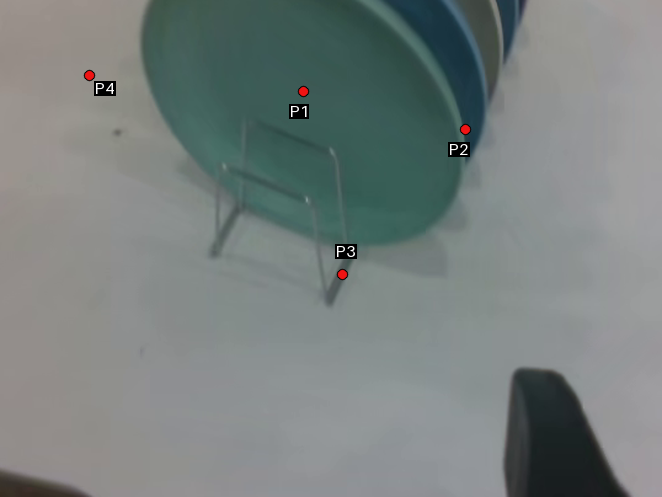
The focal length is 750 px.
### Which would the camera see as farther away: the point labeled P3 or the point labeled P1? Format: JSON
{"value": "point labeled P3"}

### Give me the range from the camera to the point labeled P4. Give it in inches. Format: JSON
{"value_in": 22.6}

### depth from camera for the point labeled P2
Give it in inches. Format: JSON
{"value_in": 16.4}

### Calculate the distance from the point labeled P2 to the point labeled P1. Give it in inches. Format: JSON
{"value_in": 3.7}

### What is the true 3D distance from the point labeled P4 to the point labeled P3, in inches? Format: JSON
{"value_in": 10.1}

